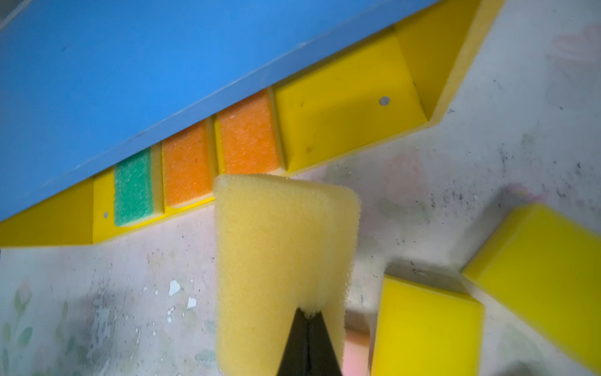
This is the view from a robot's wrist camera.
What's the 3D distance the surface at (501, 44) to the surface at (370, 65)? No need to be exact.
approx. 12 cm
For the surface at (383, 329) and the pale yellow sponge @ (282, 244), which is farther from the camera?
the surface at (383, 329)
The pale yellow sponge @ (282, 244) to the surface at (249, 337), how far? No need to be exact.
approx. 5 cm
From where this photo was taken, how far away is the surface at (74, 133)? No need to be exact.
approx. 15 cm
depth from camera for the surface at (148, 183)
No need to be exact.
approx. 28 cm
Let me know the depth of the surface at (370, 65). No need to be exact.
approx. 22 cm
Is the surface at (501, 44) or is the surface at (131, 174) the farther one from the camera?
the surface at (131, 174)
